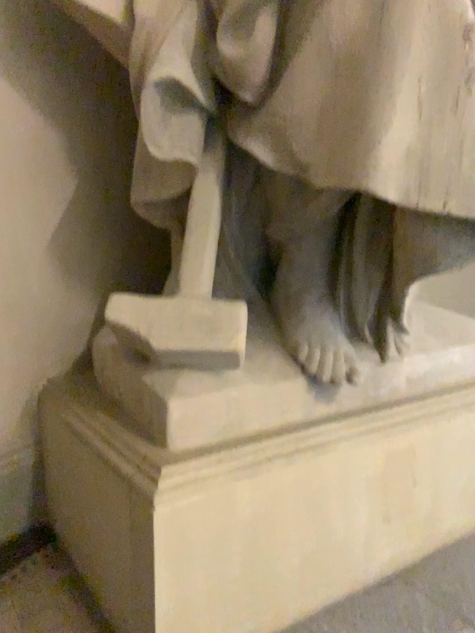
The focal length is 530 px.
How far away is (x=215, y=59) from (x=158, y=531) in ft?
3.85

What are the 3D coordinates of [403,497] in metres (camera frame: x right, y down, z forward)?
(0.50, 0.55, 1.60)

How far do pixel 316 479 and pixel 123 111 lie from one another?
1.59 meters

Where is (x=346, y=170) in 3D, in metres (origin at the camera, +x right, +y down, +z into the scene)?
(0.22, -0.30, 1.11)

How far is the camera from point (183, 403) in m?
1.25

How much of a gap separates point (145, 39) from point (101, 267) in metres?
0.88

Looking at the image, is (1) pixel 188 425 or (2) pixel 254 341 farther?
(2) pixel 254 341

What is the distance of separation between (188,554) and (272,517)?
237 millimetres

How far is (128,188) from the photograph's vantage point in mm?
2125

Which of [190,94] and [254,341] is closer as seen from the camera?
[190,94]

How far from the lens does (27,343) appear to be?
1864mm

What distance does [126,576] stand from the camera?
1.29 metres

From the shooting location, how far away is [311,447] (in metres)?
1.38

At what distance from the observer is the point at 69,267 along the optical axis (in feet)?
6.49

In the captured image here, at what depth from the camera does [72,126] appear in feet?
6.35

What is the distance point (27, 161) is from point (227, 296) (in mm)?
848

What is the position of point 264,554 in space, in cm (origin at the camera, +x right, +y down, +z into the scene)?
(6, 59, 131)

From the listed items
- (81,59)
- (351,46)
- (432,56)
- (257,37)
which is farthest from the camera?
(81,59)

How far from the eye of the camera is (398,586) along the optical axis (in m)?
1.56

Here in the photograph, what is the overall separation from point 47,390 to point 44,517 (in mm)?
450

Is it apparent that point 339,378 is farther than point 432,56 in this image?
Yes

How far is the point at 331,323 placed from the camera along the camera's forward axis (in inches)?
59.5

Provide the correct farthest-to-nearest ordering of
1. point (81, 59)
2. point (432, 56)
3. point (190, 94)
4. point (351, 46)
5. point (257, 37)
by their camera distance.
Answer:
point (81, 59), point (190, 94), point (257, 37), point (351, 46), point (432, 56)
